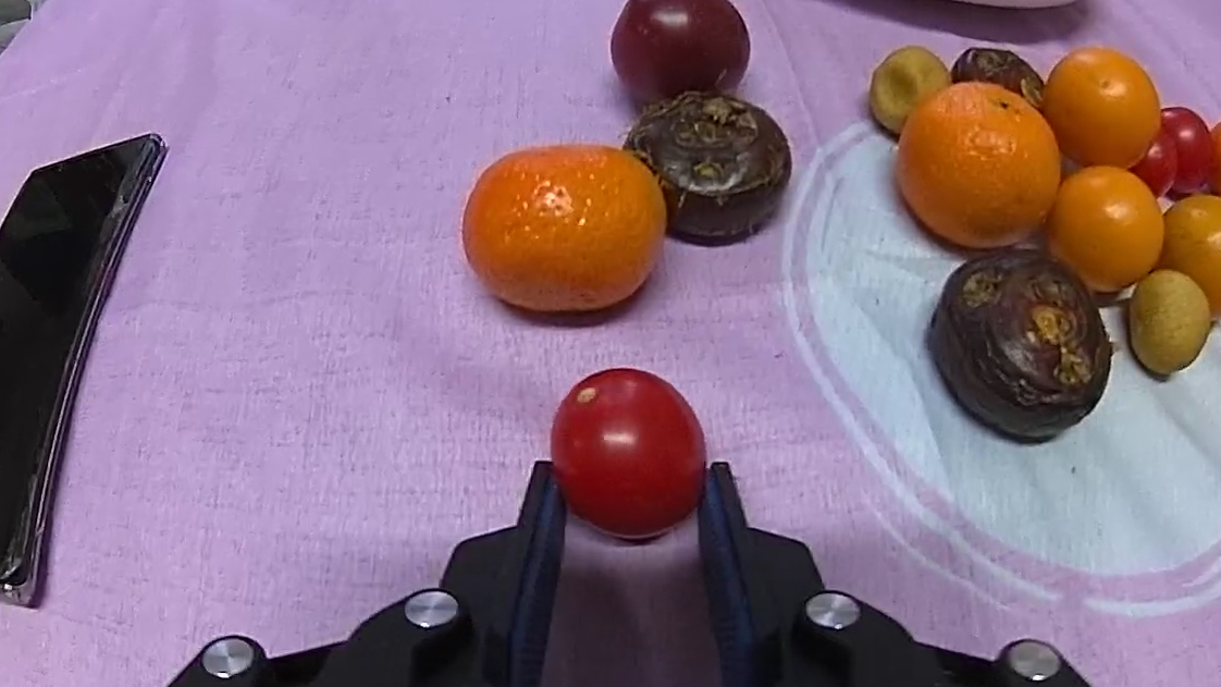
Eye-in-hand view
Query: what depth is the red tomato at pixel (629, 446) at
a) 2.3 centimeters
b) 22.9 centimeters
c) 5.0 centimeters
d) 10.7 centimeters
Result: d)
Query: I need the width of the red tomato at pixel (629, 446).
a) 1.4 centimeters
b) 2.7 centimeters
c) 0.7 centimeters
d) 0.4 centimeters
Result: b)
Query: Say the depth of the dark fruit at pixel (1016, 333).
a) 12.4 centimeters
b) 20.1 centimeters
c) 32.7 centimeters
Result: a)
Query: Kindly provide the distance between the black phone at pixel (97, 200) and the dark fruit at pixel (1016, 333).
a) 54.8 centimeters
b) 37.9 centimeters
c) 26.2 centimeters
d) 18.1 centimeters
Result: c)
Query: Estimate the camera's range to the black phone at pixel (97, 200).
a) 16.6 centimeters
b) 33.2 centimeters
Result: a)
